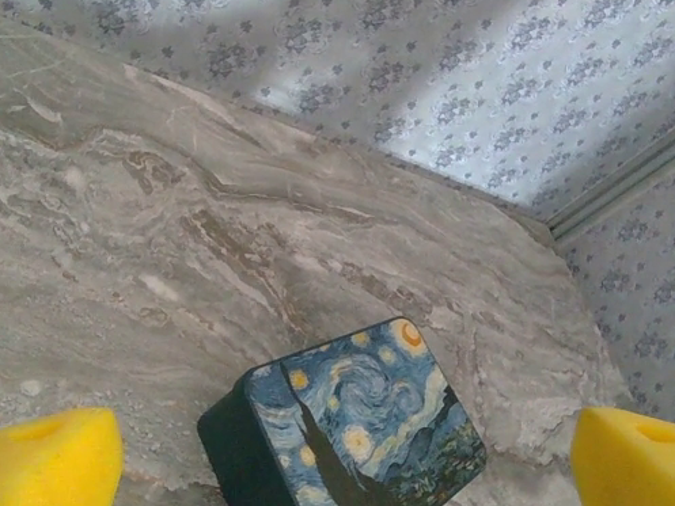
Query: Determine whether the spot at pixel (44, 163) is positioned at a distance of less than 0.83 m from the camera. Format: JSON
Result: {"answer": true}
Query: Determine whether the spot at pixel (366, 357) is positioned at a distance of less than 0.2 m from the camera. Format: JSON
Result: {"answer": false}
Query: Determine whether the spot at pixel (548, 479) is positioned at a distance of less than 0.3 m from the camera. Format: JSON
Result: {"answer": false}
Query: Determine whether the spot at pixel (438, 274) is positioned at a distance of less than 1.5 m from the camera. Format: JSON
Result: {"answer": true}
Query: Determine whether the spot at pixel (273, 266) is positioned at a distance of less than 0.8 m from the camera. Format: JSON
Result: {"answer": true}
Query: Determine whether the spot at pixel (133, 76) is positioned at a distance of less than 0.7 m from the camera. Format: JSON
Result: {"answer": true}
